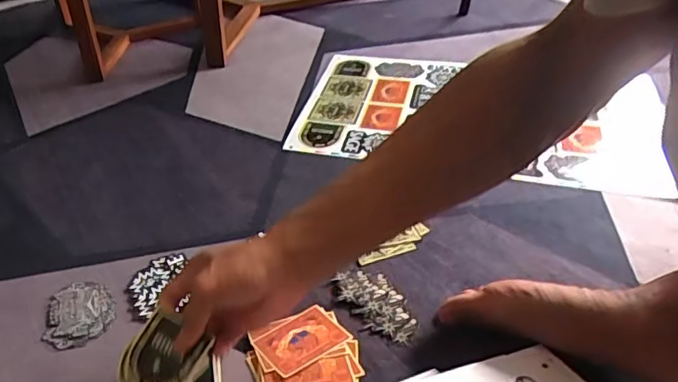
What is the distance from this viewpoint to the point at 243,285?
393 mm

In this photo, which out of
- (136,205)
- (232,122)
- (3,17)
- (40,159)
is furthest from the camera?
(3,17)

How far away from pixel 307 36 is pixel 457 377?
0.777m

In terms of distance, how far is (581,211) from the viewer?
65.6 centimetres

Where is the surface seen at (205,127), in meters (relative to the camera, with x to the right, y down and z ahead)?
(-0.208, -0.098, 0.798)

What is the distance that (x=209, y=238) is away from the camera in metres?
0.600

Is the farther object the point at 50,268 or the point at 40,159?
the point at 40,159

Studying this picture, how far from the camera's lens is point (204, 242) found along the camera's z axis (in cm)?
59.0

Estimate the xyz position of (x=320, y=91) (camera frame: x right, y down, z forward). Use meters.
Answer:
(-0.036, -0.159, 0.875)

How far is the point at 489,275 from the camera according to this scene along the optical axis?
58.0 cm

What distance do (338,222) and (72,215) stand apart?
15.14 inches

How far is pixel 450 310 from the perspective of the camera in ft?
1.600

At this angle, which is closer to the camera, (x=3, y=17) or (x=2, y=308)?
(x=2, y=308)

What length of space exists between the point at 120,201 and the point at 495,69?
0.460m

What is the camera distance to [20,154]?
70.6 cm

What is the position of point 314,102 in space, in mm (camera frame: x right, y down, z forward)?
(-43, -137, 846)

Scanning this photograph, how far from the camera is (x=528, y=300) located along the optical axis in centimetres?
46.8

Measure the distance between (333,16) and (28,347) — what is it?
0.884 metres

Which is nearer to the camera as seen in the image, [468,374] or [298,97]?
[468,374]

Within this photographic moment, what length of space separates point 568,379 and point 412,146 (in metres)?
0.225

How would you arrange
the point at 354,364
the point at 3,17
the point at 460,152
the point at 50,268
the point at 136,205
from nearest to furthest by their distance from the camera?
1. the point at 460,152
2. the point at 354,364
3. the point at 50,268
4. the point at 136,205
5. the point at 3,17

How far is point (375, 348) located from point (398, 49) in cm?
65.0

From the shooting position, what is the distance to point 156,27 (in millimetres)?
1064
